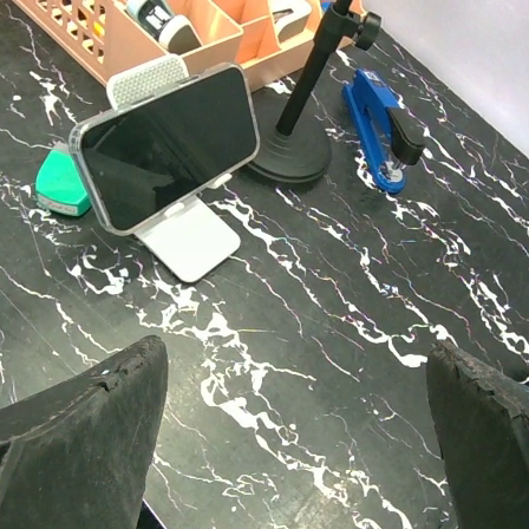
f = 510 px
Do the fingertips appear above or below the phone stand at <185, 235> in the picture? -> below
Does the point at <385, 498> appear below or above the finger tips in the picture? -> below
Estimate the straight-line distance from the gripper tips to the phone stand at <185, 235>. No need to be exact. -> 291 mm
